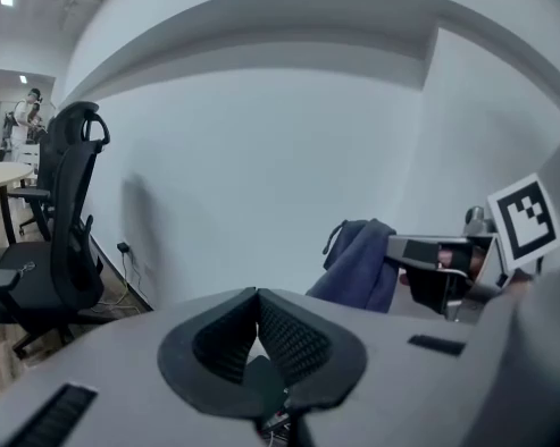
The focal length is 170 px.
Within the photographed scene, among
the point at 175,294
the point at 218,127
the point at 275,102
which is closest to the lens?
the point at 275,102

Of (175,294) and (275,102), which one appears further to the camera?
(175,294)

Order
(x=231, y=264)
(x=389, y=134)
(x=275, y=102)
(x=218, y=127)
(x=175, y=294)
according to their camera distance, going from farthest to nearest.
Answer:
(x=175, y=294), (x=231, y=264), (x=218, y=127), (x=275, y=102), (x=389, y=134)

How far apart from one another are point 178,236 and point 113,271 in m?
1.059

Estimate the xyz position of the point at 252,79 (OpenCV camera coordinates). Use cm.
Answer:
(-6.6, -40.2, 38.1)

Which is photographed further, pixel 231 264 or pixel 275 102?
pixel 231 264

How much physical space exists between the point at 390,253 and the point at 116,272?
1623 millimetres

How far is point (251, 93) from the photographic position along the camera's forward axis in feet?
1.291

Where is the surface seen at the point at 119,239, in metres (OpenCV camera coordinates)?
(-1.018, 0.136, 0.835)

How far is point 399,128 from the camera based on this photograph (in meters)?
0.317

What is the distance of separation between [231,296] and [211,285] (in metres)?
0.598

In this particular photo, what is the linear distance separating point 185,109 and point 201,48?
246mm

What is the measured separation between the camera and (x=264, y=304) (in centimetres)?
10.0

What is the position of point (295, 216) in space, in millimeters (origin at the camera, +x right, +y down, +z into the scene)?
(41, -19, 445)

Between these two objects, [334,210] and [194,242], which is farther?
[194,242]

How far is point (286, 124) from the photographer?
1.282 feet

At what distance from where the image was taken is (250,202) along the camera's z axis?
478mm

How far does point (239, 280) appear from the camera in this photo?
0.563 m

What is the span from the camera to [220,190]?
50.0 centimetres

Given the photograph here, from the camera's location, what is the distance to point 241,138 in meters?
0.438

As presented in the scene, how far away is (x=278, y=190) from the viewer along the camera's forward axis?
44.3 centimetres

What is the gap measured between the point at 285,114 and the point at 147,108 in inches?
26.43

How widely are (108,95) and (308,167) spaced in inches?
56.16
